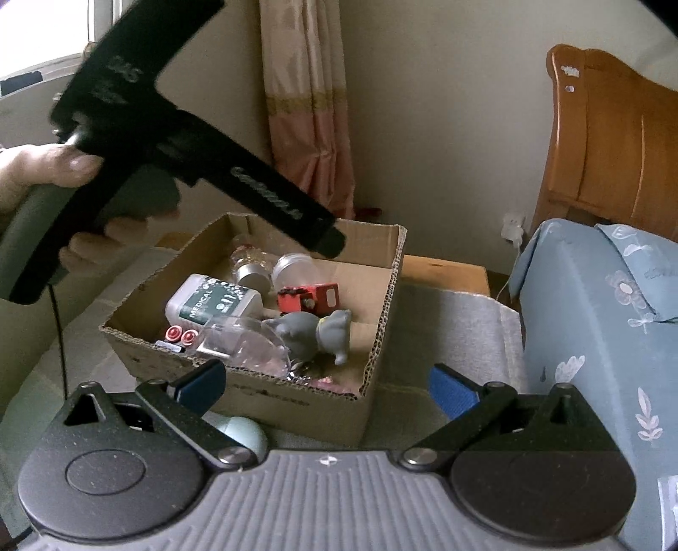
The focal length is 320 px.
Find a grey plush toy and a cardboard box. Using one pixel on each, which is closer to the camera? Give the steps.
Grey plush toy: pixel (307, 335), depth ≈ 25.6 cm
Cardboard box: pixel (365, 272), depth ≈ 39.9 cm
Compare the depths: 25.6 < 39.9
Closer: grey plush toy
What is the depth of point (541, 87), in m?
0.720
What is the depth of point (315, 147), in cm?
84.2
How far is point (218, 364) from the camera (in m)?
0.119
